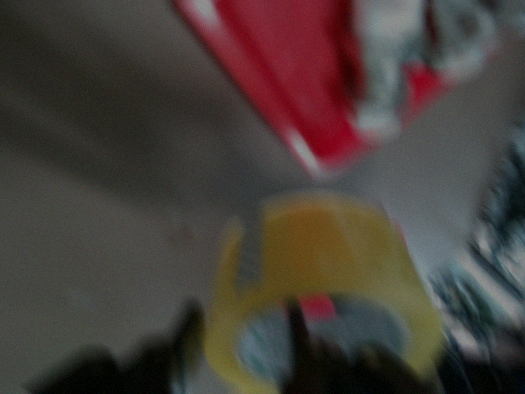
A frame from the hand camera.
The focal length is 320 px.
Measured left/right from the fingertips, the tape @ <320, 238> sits 0.033 m right.
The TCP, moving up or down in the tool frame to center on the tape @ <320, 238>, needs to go 0.050 m up.
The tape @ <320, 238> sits 0.129 m from the camera.
